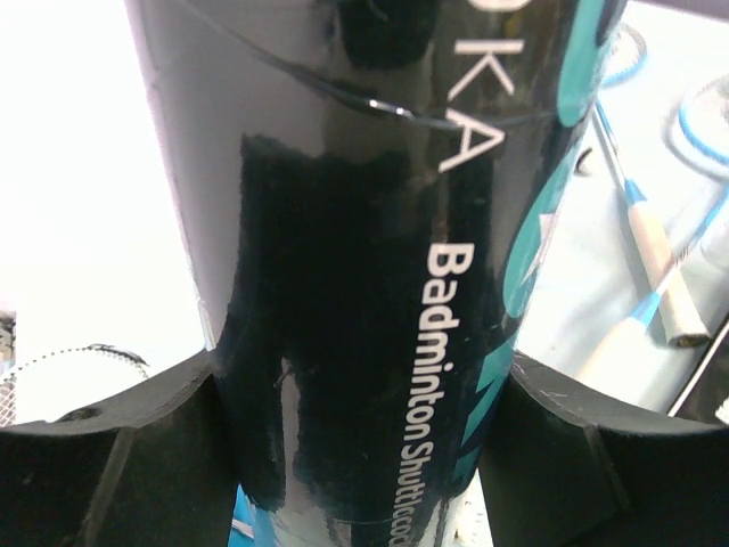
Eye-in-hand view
So how far away from us is the surface at column 697, row 206 in this picture? In cm, please.

approximately 47.1cm

Range to the surface at column 392, row 467? In cm, please.

approximately 7.8cm

Tell me if the surface at column 527, row 258 is beyond 10cm from the camera.

no

